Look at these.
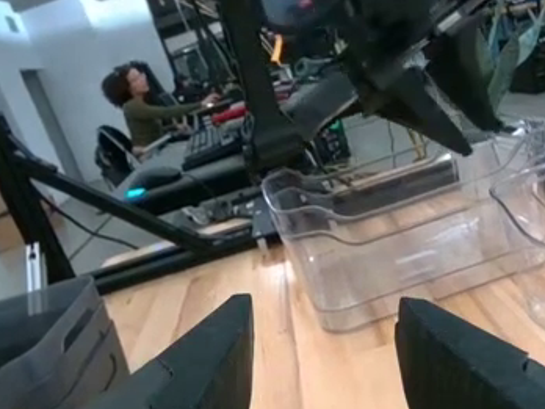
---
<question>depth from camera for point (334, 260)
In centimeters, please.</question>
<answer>Approximately 45.2 centimeters</answer>
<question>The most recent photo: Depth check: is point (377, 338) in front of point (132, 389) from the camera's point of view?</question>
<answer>Nope</answer>
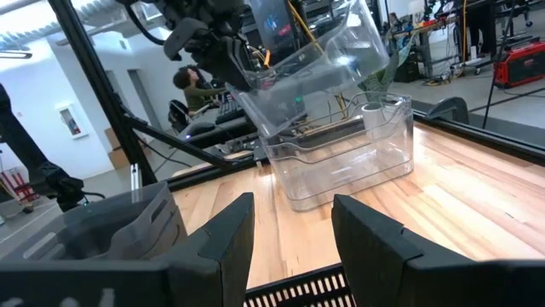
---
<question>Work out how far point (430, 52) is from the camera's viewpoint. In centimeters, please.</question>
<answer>Approximately 352.5 centimeters</answer>
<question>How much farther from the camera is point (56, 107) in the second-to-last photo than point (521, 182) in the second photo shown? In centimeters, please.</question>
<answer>403.4 centimeters</answer>
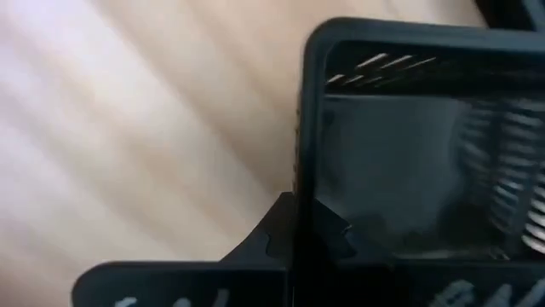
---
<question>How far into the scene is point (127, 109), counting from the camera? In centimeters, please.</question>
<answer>Approximately 12.0 centimeters</answer>
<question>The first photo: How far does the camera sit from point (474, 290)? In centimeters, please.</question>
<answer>Approximately 45.6 centimeters</answer>
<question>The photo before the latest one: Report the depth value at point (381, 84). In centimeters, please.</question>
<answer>Approximately 61.4 centimeters</answer>
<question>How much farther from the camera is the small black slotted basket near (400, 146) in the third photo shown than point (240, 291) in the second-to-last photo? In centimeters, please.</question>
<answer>6.9 centimeters</answer>
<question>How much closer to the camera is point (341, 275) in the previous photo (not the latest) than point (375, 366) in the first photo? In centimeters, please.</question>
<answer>13.8 centimeters</answer>
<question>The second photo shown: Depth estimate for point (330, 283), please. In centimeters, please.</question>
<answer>Approximately 26.0 centimeters</answer>
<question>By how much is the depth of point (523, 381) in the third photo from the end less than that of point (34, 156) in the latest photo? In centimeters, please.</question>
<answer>5.1 centimeters</answer>
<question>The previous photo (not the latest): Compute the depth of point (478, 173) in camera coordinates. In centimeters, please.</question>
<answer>Approximately 41.4 centimeters</answer>
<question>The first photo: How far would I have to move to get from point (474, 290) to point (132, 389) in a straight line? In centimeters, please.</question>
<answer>Approximately 44.4 centimeters</answer>
